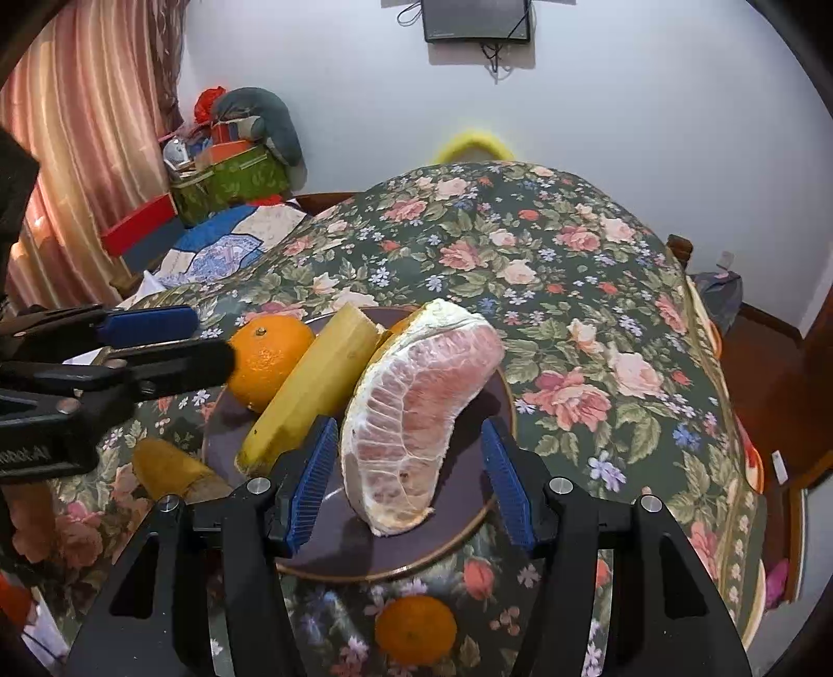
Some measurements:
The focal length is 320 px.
Q: If the image is split into two equal columns numbered 0 and 1 from the left, which holds the small orange at (270, 344), column 1 or column 0?
A: Column 0
Q: If a bug swapped left and right in a detector, which object would it wrongly call the right one, the small orange at (270, 344) or the peeled pomelo segment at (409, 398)?
A: The small orange
